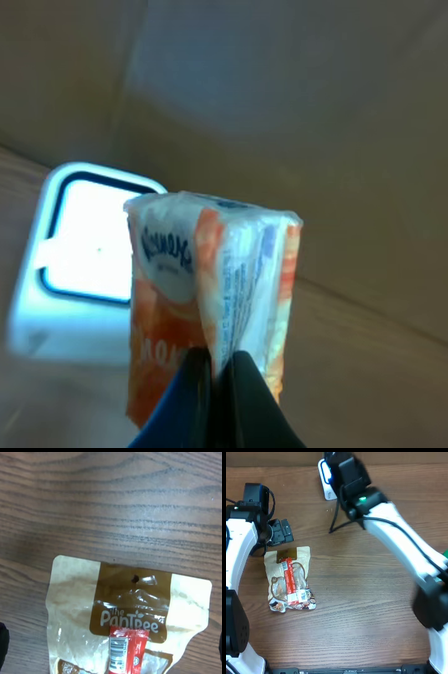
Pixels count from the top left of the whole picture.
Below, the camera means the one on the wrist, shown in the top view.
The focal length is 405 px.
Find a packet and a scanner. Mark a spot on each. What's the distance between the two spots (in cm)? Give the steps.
Packet: at (208, 293), depth ≈ 8.8 cm
Scanner: at (85, 260), depth ≈ 26.1 cm
Gap across the image ≈ 8.7 cm
Depth gap = 26.1 - 8.8 = 17.3 cm
Distance = √(gap across the image² + depth gap²) = √(8.7² + 17.3²) = 19.4 cm
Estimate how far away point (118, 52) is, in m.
0.27
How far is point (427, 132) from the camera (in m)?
0.26
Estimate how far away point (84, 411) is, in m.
0.28
